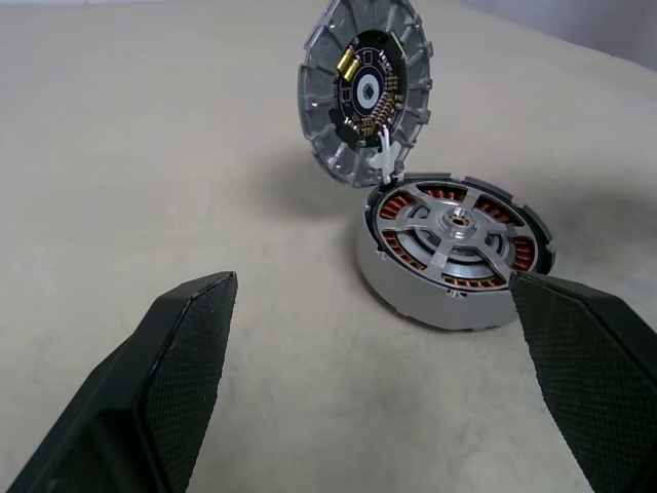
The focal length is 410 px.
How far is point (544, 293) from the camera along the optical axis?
0.085 meters

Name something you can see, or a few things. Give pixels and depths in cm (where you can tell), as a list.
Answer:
- motor housing [450,256]: 13.7 cm
- spoked rotor [452,222]: 14.5 cm
- propped-up lid [366,89]

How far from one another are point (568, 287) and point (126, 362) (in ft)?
0.271

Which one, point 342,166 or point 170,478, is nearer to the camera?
point 170,478

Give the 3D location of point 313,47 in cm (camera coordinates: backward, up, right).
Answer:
(-12.2, 6.3, -0.4)

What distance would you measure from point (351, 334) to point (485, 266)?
51mm

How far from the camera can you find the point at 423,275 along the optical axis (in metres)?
0.128

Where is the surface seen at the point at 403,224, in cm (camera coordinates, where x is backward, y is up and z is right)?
(-14.8, 1.1, 2.9)

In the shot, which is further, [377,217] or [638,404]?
[377,217]

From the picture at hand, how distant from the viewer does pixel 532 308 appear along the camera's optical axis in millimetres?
91

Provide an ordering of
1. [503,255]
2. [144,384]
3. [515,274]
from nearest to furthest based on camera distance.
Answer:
[144,384], [515,274], [503,255]

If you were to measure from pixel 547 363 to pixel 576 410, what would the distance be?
0.012 m

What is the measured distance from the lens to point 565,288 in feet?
0.264

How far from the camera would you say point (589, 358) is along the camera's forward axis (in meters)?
0.070

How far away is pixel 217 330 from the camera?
8.6 cm

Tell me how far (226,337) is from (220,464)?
0.095ft

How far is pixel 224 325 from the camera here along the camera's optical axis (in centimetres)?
9.3

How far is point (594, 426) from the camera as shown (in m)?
0.068
